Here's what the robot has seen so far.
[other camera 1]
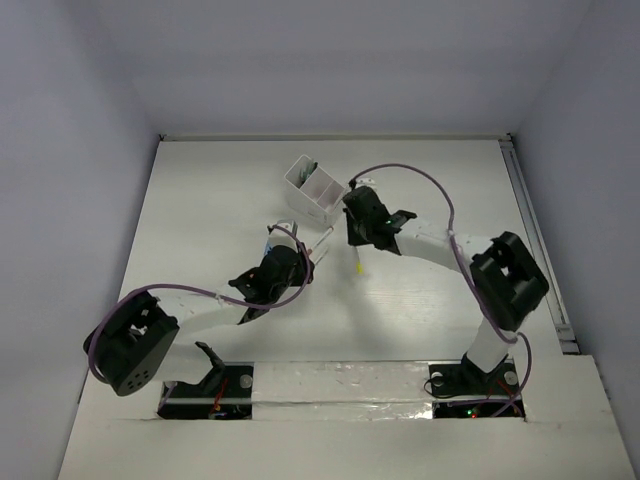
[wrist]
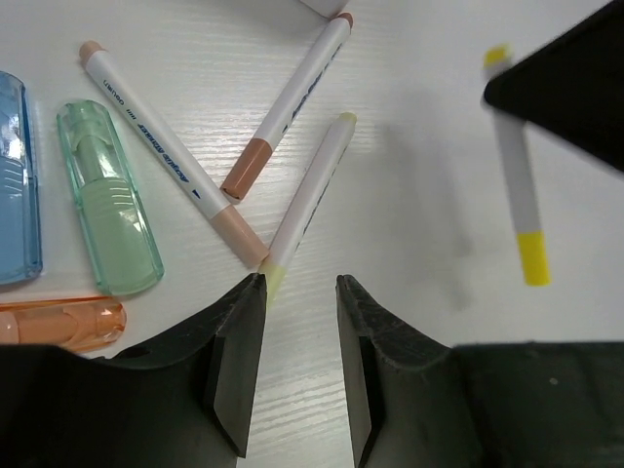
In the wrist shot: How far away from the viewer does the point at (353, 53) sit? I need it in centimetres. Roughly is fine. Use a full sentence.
The camera sees the point at (353, 53) at a depth of 22 centimeters.
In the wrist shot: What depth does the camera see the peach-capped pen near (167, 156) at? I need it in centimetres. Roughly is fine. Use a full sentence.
The z-distance from the camera to the peach-capped pen near (167, 156) is 17 centimeters.
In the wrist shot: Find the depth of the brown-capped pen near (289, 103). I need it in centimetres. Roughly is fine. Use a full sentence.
In camera coordinates, the brown-capped pen near (289, 103) has a depth of 19 centimeters.
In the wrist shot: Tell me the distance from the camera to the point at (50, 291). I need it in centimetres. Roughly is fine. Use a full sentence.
The camera sees the point at (50, 291) at a depth of 16 centimeters.
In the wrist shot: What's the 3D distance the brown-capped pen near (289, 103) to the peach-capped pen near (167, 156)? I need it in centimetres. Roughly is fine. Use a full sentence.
Measured point to point, the brown-capped pen near (289, 103) and the peach-capped pen near (167, 156) are 7 centimeters apart.
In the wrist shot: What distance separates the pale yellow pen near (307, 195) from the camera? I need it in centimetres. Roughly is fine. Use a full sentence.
The pale yellow pen near (307, 195) has a depth from the camera of 20 centimeters.
